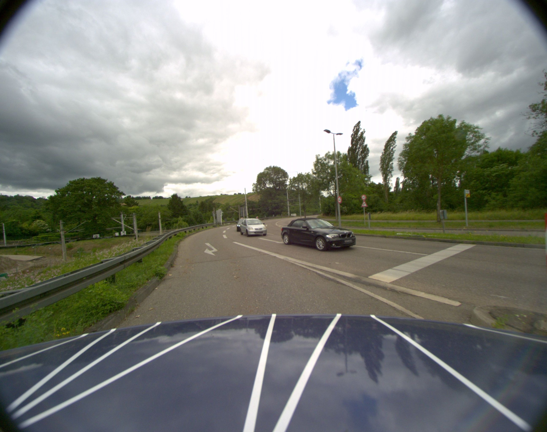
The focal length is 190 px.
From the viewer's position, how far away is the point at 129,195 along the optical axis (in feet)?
222

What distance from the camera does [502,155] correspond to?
30734mm

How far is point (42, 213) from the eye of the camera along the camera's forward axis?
7651cm

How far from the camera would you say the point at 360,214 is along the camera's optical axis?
3833cm

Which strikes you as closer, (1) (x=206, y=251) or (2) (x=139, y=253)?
(2) (x=139, y=253)

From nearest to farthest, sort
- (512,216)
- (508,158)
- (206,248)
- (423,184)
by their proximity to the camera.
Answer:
1. (206,248)
2. (512,216)
3. (508,158)
4. (423,184)

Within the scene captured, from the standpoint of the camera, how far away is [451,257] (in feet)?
22.2

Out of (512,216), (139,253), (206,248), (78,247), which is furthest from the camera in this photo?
(78,247)

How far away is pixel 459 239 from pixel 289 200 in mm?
71366

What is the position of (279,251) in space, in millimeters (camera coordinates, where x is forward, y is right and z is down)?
(8899, 223, 1564)

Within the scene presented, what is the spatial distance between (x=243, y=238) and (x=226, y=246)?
405cm

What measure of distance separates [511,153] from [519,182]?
12595 millimetres

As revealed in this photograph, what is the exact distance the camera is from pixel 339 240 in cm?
806

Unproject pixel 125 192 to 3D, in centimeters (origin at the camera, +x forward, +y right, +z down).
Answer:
(6754, -5256, -911)

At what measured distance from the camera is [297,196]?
128 ft

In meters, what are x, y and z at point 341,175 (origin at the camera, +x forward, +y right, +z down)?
(24.84, 8.67, -5.52)

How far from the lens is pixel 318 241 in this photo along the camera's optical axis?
8.00 meters

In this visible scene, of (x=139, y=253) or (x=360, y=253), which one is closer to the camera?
(x=139, y=253)

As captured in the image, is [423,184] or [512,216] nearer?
[512,216]

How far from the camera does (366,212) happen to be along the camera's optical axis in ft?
125

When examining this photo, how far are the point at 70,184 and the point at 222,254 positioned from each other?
8185 cm

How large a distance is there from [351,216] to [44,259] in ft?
211

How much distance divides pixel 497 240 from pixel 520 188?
20.0m
